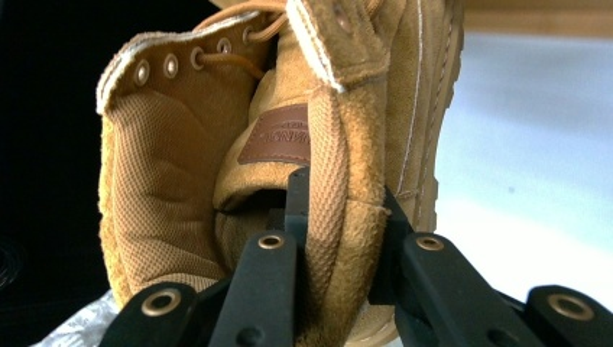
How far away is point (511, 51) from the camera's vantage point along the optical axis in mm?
322

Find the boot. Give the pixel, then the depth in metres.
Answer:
(318, 180), 0.080 metres

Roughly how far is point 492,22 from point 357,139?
35.0cm

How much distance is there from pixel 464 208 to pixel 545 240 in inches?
2.90

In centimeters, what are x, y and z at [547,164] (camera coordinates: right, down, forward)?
(22.4, -0.8, 29.0)

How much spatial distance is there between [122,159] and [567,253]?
0.34 meters

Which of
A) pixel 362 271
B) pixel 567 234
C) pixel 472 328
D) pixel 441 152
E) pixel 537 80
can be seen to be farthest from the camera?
pixel 441 152

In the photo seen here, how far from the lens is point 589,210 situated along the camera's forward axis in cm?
26.6

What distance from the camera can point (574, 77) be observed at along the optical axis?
28.5 centimetres

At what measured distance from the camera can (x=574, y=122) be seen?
281mm

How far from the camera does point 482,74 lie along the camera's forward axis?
339mm

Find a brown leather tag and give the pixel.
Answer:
[275,135]

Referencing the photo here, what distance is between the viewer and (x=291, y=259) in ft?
0.23

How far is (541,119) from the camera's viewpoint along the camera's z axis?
298mm

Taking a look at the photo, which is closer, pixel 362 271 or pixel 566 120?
pixel 362 271

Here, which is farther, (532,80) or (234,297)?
(532,80)

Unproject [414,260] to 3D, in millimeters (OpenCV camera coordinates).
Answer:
(24, 20, 70)

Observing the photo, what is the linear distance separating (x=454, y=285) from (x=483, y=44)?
0.36 metres

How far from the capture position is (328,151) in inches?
3.11
